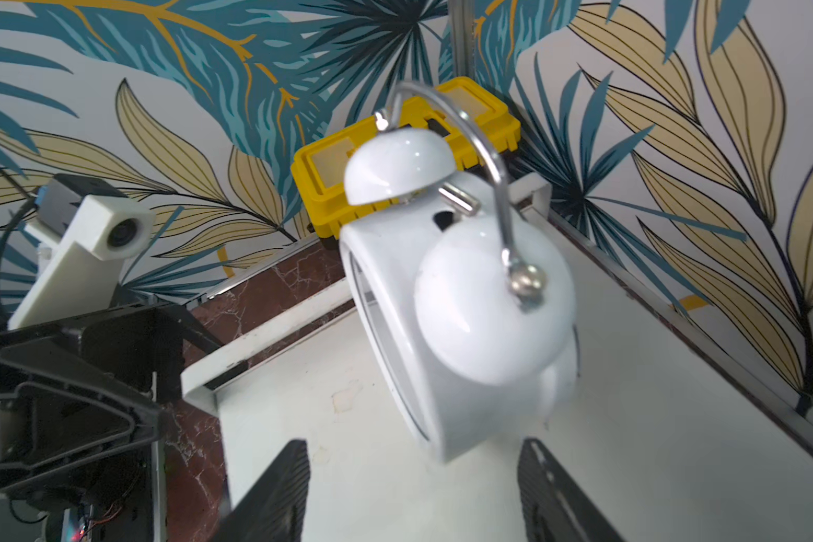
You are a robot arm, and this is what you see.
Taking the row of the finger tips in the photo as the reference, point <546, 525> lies below it.
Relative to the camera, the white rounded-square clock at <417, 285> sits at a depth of 4 in.
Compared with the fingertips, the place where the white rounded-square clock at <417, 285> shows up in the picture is higher.
